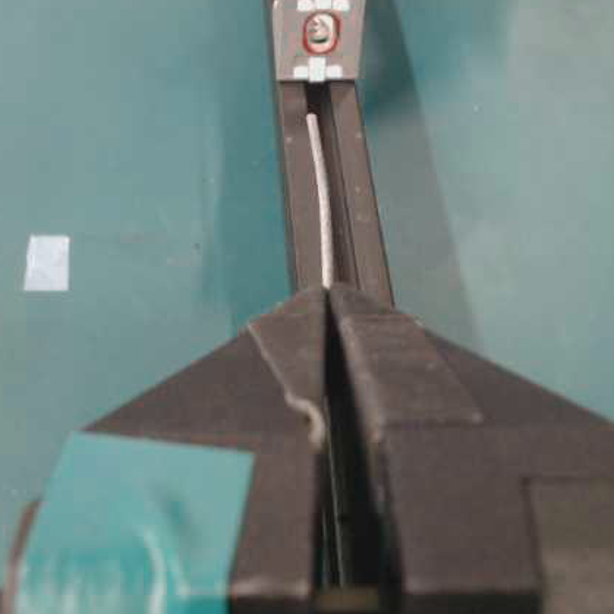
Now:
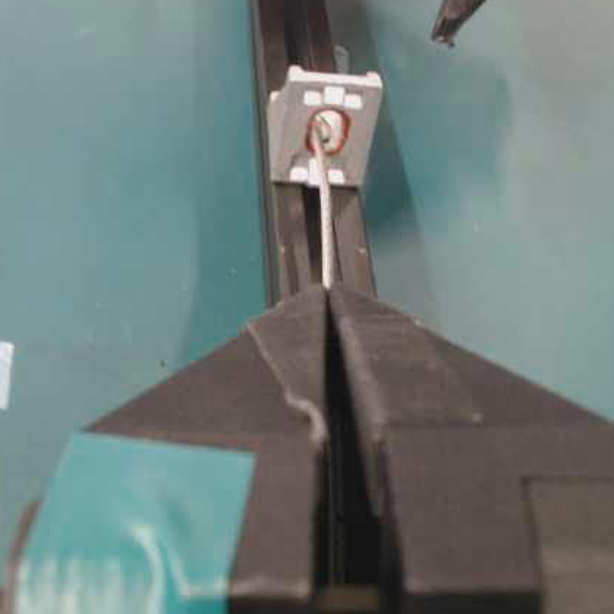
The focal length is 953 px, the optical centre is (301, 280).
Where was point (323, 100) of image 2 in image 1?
[314, 5]
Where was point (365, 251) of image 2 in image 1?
[362, 137]
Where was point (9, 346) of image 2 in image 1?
[66, 239]
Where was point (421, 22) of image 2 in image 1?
out of view
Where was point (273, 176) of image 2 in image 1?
[278, 75]
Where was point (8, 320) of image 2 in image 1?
[62, 217]
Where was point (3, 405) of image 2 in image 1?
[65, 287]
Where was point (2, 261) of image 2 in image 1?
[52, 166]
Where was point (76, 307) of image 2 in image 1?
[120, 202]
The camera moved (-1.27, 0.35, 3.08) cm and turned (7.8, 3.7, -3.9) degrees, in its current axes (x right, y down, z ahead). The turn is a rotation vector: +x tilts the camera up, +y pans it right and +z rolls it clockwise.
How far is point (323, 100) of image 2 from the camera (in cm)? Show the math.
Same point in image 1: (314, 5)
Lens distortion: small
Without the rotation = (314, 5) rotated by (-7.8, -3.7, 3.9) degrees = (267, 140)
Parallax in x = 267 − 323 = -56 px
Pixels from centre = 267 − 301 = -34 px
Depth = (focal length × move right − pixels from centre × move ahead) / parallax = (953 × (-1.27) − (-34) × 3.08) / (-56) = (-1210.31 − (-104.72)) / (-56) = -1105.59 / (-56) = 19.7 cm
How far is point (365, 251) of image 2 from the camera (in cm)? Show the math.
Same point in image 1: (362, 137)
Lens distortion: small
Without the rotation = (362, 137) rotated by (-7.8, -3.7, 3.9) degrees = (305, 270)
Parallax in x = 305 − 365 = -60 px
Pixels from centre = 305 − 301 = 4 px
Depth = (focal length × move right − pixels from centre × move ahead) / parallax = (953 × (-1.27) − 4 × 3.08) / (-60) = (-1210.31 − 12.32) / (-60) = -1222.63 / (-60) = 20.4 cm
